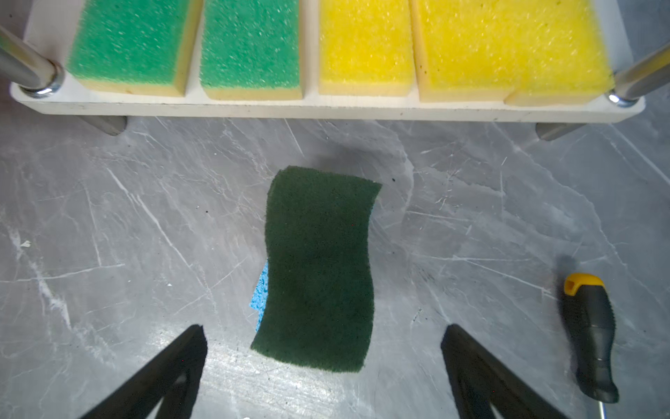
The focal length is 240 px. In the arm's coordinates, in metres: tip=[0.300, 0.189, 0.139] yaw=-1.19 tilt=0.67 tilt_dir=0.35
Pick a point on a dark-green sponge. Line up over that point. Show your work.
Dark-green sponge: at (315, 330)
Going straight down, the gripper lands at: (322, 309)
Offset right in the picture ≈ -0.004 m
Offset up in the picture ≈ -0.011 m
Picture right, in the arm's axes = (cos(yaw), sin(yaw)) = (cos(-1.19), sin(-1.19)) = (0.372, -0.928)
Picture up, in the arm's axes = (-sin(yaw), cos(yaw)) = (0.928, 0.372)
Move = offset right × picture right + offset up × picture up = -0.004 × (0.372, -0.928) + (-0.011) × (0.928, 0.372) = (-0.012, 0.000) m
Goal = tip + move = (0.300, 0.189) + (-0.012, 0.000) = (0.288, 0.189) m
Distance to move = √((-0.012)² + 0.000²) = 0.012 m
Lined up to begin with (within 0.02 m)? 0.012 < 0.02, so yes
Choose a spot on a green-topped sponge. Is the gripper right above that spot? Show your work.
Green-topped sponge: at (250, 64)
Going straight down, the gripper lands at: (322, 309)
Offset right in the picture ≈ -0.050 m
Offset up in the picture ≈ 0.152 m
Picture right, in the arm's axes = (cos(yaw), sin(yaw)) = (cos(-1.19), sin(-1.19)) = (0.372, -0.928)
Picture up, in the arm's axes = (-sin(yaw), cos(yaw)) = (0.928, 0.372)
Move = offset right × picture right + offset up × picture up = -0.050 × (0.372, -0.928) + 0.152 × (0.928, 0.372) = (0.122, 0.103) m
Goal = tip + move = (0.300, 0.189) + (0.122, 0.103) = (0.422, 0.292) m
Distance to move = √(0.122² + 0.103²) = 0.160 m
Lined up (within 0.02 m)? 0.160 ≥ 0.02, so no
